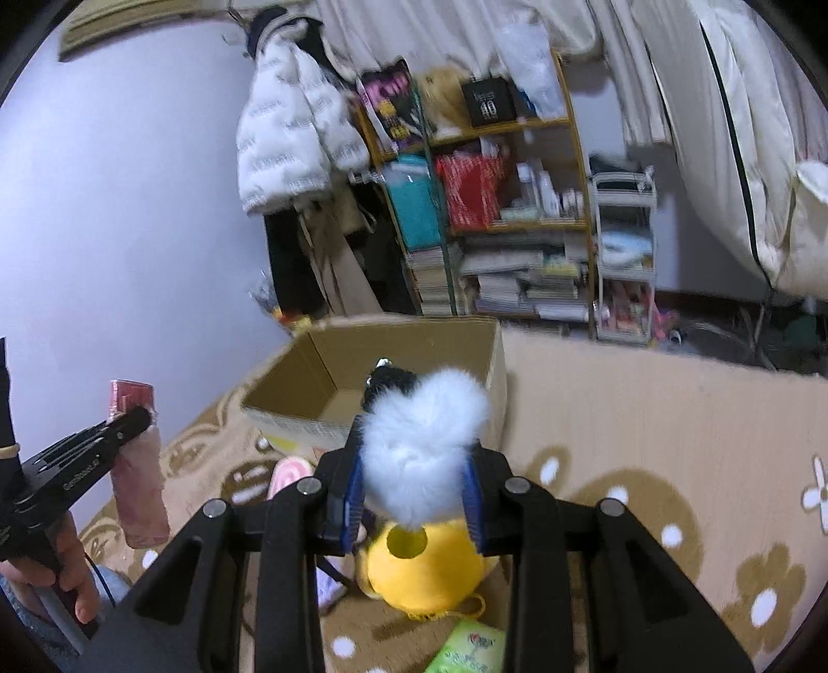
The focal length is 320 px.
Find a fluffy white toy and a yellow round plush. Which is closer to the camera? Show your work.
Fluffy white toy: at (418, 438), depth ≈ 9.3 cm
Yellow round plush: at (432, 583), depth ≈ 17.8 cm
Compare the depths: 9.3 < 17.8
Answer: fluffy white toy
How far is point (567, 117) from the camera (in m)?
0.645
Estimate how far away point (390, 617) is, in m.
0.196
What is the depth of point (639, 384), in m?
0.318
